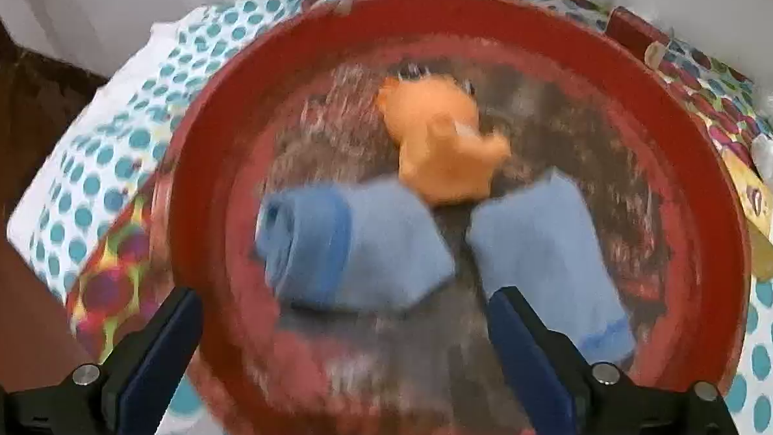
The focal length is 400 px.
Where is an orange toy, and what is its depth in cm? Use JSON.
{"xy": [449, 161], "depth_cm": 17.1}
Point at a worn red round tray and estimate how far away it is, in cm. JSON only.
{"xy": [395, 422], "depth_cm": 14.3}
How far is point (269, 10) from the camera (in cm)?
53.6
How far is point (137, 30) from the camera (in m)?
0.834
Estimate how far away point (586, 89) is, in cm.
25.7
